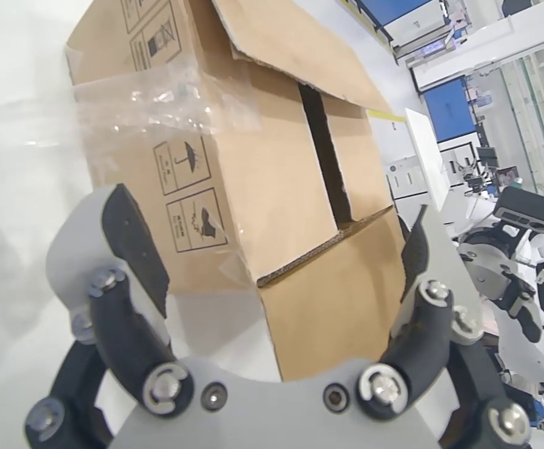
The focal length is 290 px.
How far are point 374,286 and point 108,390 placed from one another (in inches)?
9.26

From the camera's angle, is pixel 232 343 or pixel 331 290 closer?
pixel 331 290

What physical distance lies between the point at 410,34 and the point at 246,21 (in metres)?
6.042

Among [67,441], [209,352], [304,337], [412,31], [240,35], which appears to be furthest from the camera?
[412,31]

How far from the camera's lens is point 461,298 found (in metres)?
0.081

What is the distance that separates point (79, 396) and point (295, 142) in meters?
0.189

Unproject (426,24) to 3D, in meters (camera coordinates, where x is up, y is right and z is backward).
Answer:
(3.372, 2.611, -4.430)

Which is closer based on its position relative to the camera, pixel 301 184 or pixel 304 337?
pixel 304 337

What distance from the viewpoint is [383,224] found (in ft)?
1.020

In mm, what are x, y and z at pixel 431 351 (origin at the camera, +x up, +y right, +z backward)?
(-29, 37, -68)

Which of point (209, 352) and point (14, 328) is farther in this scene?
point (209, 352)

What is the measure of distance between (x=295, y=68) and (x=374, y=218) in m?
0.185

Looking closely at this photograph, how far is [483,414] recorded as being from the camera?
0.211 feet

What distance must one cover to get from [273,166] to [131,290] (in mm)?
129

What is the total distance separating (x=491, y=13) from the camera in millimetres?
4845

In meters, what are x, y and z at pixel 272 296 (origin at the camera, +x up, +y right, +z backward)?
(-0.039, 0.001, -0.164)

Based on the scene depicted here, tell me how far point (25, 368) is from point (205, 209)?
0.175 m

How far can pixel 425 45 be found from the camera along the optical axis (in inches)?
202.61

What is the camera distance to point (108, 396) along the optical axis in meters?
0.240

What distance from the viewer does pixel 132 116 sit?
0.194 metres

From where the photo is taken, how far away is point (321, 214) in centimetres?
22.2

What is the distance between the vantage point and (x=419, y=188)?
2901 millimetres

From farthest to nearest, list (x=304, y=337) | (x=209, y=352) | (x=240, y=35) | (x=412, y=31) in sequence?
(x=412, y=31) > (x=209, y=352) > (x=304, y=337) > (x=240, y=35)
